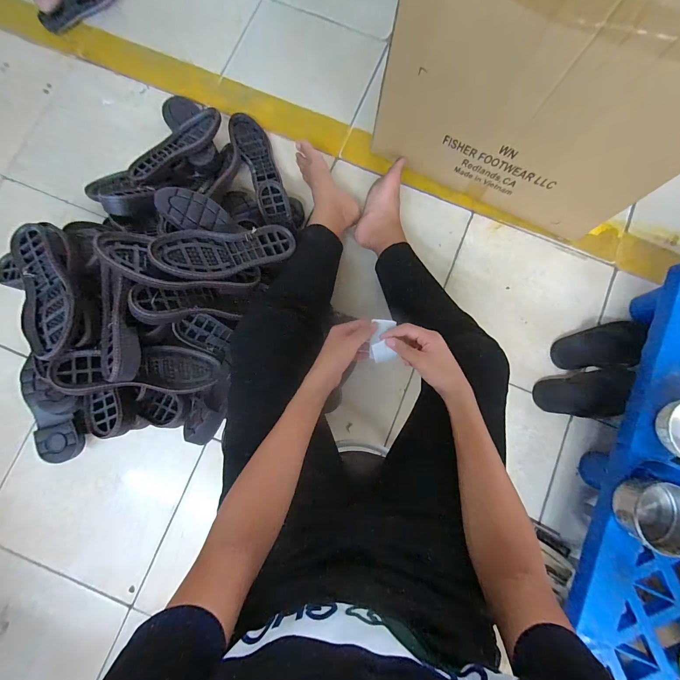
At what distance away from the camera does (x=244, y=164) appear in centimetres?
80.0

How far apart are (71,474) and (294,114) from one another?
1062 mm

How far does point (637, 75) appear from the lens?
413mm

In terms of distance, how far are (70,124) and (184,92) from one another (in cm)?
31.2

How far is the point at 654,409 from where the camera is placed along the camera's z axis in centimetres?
61.4

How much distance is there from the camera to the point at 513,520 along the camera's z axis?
0.369 m

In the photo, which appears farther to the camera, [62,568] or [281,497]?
[62,568]

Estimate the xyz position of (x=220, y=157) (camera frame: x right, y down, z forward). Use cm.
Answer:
(-31.0, -47.5, 79.5)

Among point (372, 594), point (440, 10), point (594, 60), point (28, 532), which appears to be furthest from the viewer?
point (28, 532)

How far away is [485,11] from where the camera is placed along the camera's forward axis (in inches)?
17.44

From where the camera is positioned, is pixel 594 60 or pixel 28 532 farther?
pixel 28 532

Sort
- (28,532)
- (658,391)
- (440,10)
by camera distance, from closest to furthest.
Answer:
(440,10)
(658,391)
(28,532)

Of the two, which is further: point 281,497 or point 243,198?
point 243,198

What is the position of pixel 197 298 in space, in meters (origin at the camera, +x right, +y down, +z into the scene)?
(-0.279, -0.081, 0.600)

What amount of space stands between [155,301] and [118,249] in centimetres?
9.9

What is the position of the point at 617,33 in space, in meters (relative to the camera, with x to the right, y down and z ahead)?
(0.345, -0.380, 0.380)

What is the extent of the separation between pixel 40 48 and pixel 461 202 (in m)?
1.201

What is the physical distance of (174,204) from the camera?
585 mm

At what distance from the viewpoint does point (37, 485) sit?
27.96 inches

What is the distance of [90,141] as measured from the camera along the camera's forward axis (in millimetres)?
814

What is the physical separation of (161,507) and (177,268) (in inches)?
22.59

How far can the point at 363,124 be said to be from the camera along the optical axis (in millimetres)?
844

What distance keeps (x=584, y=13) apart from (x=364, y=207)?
483 millimetres
